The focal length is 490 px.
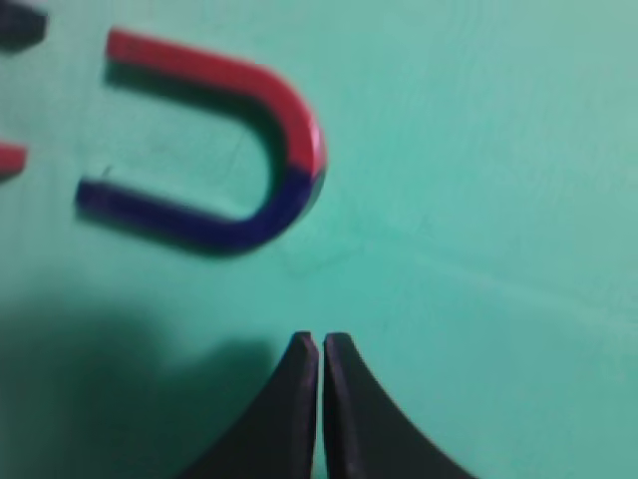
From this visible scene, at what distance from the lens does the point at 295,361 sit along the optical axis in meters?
0.10

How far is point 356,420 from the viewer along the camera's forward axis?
7.7 cm

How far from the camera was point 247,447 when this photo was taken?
6.9 centimetres

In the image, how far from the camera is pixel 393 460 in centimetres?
6.7

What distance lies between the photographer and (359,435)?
0.07m

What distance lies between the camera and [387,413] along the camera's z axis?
0.265 feet

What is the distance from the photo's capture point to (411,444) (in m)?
0.07
